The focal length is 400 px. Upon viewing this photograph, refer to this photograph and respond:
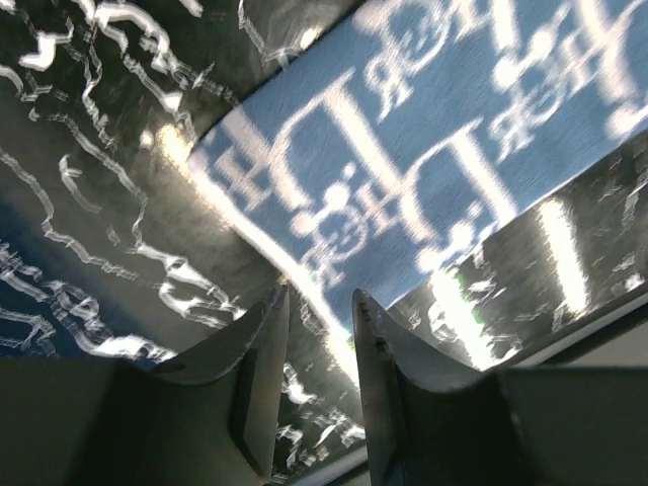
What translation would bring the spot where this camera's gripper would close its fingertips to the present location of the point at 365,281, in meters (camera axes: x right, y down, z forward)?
(0.023, -0.001, 0.058)

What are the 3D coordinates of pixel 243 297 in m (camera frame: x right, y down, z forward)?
(-0.047, 0.029, 0.225)

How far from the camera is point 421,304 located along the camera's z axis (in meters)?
0.252

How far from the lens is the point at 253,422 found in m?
0.075

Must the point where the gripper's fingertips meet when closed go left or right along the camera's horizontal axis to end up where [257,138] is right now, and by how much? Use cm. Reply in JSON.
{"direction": "left", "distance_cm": 2.9}

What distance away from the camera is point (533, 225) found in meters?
0.240

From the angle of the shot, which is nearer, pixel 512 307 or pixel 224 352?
pixel 224 352

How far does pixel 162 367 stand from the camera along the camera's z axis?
73mm

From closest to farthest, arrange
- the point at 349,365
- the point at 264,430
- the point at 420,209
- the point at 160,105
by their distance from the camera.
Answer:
1. the point at 264,430
2. the point at 160,105
3. the point at 420,209
4. the point at 349,365

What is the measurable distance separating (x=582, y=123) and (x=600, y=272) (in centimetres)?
13.2

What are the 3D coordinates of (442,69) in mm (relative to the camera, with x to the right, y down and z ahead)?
(51, -77, 171)

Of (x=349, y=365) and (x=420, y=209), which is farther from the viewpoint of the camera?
(x=349, y=365)

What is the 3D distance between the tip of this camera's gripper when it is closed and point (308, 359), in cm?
12.0

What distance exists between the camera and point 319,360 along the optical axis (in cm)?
25.8

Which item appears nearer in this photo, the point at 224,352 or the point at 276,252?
the point at 224,352

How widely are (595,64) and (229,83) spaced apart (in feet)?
0.547

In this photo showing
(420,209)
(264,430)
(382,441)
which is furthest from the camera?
(420,209)

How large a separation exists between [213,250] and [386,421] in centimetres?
16.4

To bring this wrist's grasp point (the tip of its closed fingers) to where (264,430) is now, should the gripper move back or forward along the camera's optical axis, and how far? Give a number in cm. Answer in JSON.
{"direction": "back", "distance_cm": 5.7}

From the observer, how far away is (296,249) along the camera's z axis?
19.9 cm

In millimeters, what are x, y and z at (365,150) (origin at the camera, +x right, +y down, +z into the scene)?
(18, -44, 182)

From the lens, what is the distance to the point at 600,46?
0.578ft

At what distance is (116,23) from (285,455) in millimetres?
288

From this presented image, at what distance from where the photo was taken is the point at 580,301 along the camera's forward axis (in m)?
0.279

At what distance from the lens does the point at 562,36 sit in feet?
0.569

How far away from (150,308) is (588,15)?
256mm

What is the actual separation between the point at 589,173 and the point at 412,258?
125 mm
